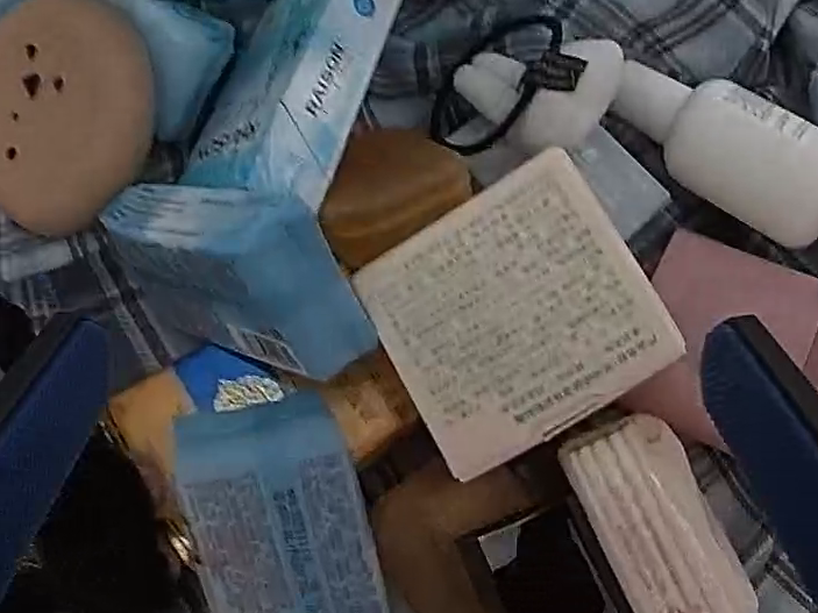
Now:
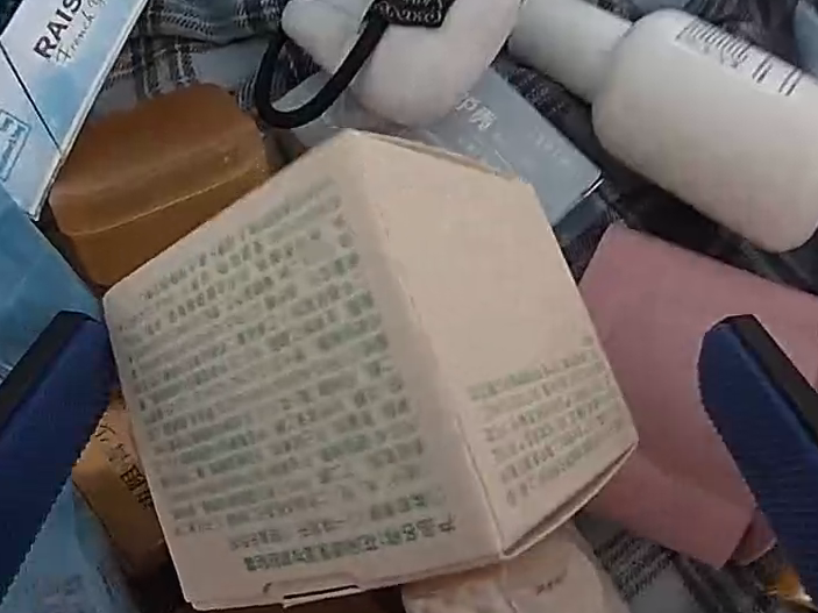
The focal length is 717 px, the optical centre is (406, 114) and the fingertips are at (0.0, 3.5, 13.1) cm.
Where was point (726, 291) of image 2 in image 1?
[755, 276]
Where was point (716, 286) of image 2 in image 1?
[748, 273]
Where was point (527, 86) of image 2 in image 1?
[618, 133]
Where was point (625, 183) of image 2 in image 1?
[686, 201]
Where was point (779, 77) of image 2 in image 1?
[794, 128]
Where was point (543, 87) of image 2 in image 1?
[629, 134]
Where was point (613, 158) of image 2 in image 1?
[678, 184]
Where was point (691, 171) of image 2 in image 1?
[732, 194]
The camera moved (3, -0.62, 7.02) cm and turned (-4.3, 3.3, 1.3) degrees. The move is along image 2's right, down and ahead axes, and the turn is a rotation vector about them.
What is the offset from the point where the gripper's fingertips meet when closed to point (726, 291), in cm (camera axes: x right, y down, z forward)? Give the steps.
Same point in image 1: (755, 276)
Lens distortion: too large to triangulate
Depth ≈ 14.3 cm
Right of the camera ≈ 7.0 cm
Down from the camera ≈ 3.9 cm
From the fingertips = (right, down, depth) - fingertips = (7.0, 3.9, 14.3) - (0.0, 3.5, 13.1) = (7.0, 0.4, 1.2) cm
Is that point where the fingertips would close? no
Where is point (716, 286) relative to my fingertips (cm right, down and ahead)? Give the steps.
Same point in image 1: (748, 273)
Lens distortion: too large to triangulate
Depth ≈ 14.4 cm
Right of the camera ≈ 6.8 cm
Down from the camera ≈ 3.8 cm
From the fingertips = (right, down, depth) - fingertips = (6.8, 3.8, 14.4) - (0.0, 3.5, 13.1) = (6.8, 0.3, 1.3) cm
Is that point where the fingertips would close? no
